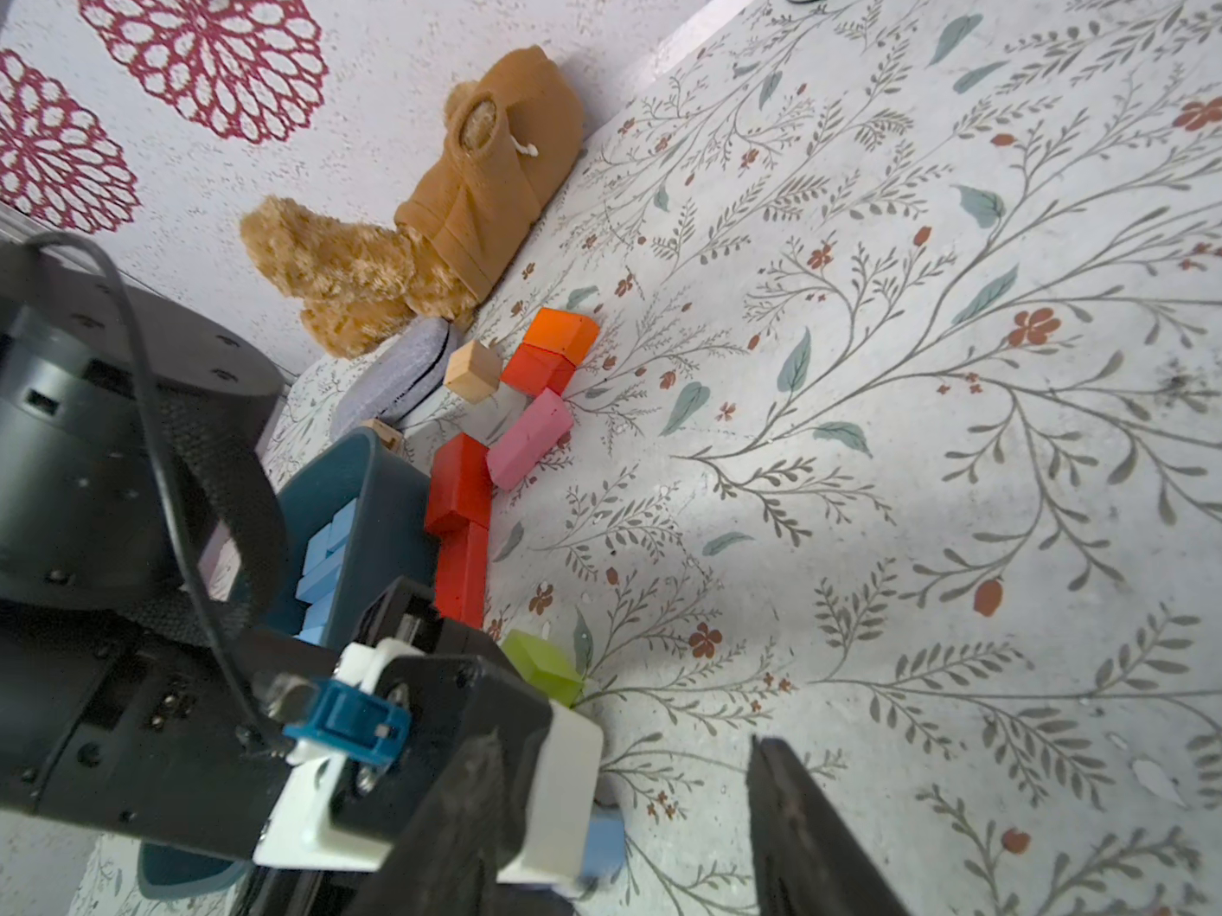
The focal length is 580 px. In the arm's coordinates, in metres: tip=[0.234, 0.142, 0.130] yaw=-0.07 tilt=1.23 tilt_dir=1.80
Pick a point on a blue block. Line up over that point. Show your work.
Blue block: pixel (605, 834)
Spot straight below the gripper: (896, 841)
Error right in the image ≈ -0.101 m
Error up in the image ≈ 0.006 m
Image right, in the arm's axes = (cos(yaw), sin(yaw)) = (cos(-0.07), sin(-0.07)) = (0.998, -0.070)
Image up, in the arm's axes = (-sin(yaw), cos(yaw)) = (0.070, 0.998)
Move = error right × image right + error up × image up = -0.101 × (0.998, -0.070) + 0.006 × (0.070, 0.998) = (-0.100, 0.013) m
Target = tip + move = (0.234, 0.142) + (-0.100, 0.013) = (0.134, 0.155) m
Distance to move = √((-0.100)² + 0.013²) = 0.101 m
Lined up before moving (within 0.02 m)? 0.101 ≥ 0.02, so no
